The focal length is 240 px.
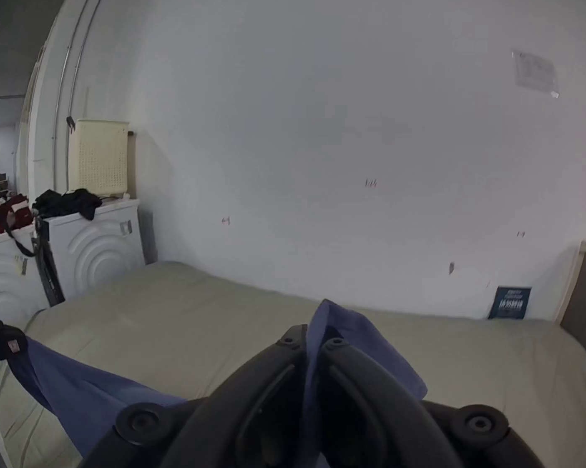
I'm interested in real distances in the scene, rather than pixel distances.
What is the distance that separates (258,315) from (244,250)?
0.357 metres

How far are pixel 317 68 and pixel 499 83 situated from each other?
2.299 ft

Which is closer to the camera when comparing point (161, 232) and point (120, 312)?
point (120, 312)

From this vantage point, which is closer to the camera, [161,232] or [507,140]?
[507,140]

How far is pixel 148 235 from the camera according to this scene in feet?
4.549

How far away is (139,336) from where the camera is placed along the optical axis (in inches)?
24.33

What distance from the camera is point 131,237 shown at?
117.1 cm

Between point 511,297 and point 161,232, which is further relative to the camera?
point 161,232

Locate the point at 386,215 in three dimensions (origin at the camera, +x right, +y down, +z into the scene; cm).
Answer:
(33.2, -6.4, 80.0)

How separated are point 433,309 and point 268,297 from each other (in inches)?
26.44

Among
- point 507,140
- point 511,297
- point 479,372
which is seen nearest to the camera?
point 479,372

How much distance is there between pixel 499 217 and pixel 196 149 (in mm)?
1355

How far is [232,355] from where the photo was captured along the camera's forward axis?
0.600m

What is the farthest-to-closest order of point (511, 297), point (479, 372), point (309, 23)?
point (309, 23) > point (511, 297) > point (479, 372)

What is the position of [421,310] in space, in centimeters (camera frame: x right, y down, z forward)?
(50.2, 31.2, 81.9)

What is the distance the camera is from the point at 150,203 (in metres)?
1.314

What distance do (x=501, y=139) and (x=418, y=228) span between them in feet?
1.508

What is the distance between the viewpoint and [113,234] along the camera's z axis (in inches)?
41.44

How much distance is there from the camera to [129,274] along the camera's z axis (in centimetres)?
101.0

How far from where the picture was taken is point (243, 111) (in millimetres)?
927

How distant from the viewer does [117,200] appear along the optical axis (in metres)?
1.181

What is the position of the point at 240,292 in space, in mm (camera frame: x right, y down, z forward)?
(-224, 247, 964)

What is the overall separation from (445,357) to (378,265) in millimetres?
419
